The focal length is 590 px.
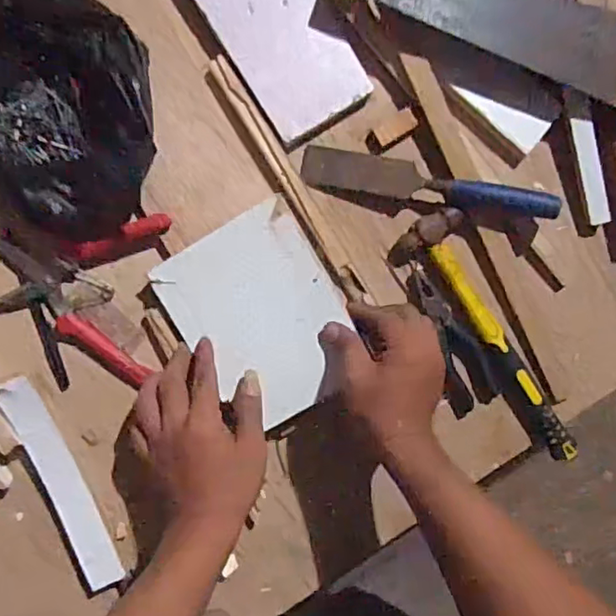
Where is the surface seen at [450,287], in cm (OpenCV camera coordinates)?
(14.1, -2.1, 57.6)

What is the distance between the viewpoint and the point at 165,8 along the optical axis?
55.9 cm

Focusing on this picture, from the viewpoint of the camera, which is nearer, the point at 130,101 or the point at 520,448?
the point at 130,101

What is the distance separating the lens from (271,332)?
54.4 centimetres

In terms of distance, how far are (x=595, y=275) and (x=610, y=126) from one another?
150 mm

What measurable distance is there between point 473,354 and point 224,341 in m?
0.246

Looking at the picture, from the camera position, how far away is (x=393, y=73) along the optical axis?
0.567 meters

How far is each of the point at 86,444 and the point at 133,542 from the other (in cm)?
10.3

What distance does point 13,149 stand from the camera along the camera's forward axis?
54.0cm

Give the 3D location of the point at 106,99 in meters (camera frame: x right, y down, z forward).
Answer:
(-0.176, -0.184, 0.538)

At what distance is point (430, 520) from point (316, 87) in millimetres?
400

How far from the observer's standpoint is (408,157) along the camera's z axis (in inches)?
22.66

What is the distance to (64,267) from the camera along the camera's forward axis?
21.99 inches

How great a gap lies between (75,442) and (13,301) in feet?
0.455

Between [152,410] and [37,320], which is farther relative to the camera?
[37,320]

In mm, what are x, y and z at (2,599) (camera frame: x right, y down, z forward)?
(-272, 261, 551)

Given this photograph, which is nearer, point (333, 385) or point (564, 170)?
point (333, 385)

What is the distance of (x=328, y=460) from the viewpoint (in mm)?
591

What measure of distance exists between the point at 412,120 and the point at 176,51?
0.228 metres

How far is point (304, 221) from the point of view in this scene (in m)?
0.565

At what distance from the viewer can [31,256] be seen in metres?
0.555
